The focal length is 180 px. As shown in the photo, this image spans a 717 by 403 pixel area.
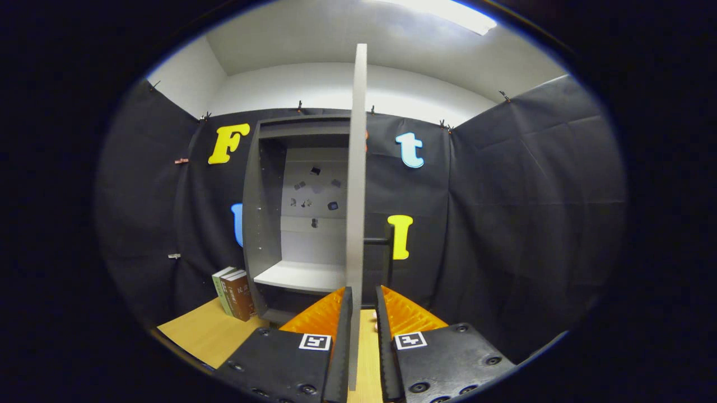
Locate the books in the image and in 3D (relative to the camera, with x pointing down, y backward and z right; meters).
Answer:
[234, 293], at (0.373, -0.500, -0.494)

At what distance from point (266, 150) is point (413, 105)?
1.009 metres

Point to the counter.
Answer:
(208, 333)

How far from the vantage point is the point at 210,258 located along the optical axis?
2.463 ft

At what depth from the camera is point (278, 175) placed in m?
0.719

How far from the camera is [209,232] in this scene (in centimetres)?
75.4

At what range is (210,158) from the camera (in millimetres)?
741

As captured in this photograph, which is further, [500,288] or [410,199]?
[410,199]

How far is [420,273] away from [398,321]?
106.7 cm

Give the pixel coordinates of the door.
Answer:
(357,168)

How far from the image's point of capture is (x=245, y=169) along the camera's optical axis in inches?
30.95

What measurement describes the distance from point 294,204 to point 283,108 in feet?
2.127

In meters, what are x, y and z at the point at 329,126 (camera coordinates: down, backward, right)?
(-0.310, -0.538, -0.110)

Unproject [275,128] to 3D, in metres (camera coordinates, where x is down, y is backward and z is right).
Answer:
(-0.312, -0.515, -0.296)

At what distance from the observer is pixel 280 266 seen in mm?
657

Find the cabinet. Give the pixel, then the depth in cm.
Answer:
[269, 212], 65.2 cm

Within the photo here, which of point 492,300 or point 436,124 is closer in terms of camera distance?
point 492,300

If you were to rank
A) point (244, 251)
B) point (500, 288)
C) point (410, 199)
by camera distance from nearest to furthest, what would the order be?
point (244, 251) < point (500, 288) < point (410, 199)

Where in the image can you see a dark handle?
[389, 252]

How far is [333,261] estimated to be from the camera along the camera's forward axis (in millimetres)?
791

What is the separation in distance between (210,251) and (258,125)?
84.0cm

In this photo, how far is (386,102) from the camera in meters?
1.002
